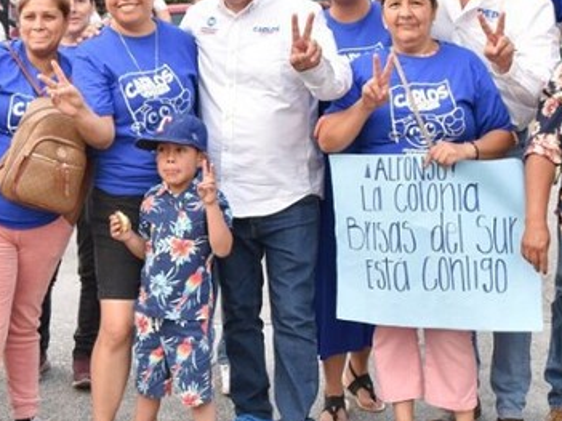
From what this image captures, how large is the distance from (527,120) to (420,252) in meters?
0.73

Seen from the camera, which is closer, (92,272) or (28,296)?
(28,296)

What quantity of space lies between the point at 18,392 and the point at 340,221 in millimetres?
1537

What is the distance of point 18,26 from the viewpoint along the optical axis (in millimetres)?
4403

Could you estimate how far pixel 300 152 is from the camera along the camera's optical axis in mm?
4296

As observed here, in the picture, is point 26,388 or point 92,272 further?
point 92,272

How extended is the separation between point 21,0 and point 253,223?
4.22 ft

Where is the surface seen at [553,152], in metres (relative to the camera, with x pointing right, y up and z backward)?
(1.01, 0.21, -3.92)

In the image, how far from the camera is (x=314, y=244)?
4.39 m

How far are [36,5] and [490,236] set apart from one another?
1.99 meters

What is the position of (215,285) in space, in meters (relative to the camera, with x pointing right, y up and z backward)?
(-0.27, -0.31, -4.46)

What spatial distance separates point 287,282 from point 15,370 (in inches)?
47.7

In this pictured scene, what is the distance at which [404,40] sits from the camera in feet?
13.5

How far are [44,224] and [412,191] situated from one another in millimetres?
1453

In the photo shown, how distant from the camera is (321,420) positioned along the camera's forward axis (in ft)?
15.9

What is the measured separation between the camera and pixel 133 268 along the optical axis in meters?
4.16

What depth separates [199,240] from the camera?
4073mm

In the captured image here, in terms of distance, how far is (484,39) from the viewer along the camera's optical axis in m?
4.33

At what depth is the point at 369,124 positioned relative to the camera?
422 cm

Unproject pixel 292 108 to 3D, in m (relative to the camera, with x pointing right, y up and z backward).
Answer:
(0.05, 0.40, -4.25)
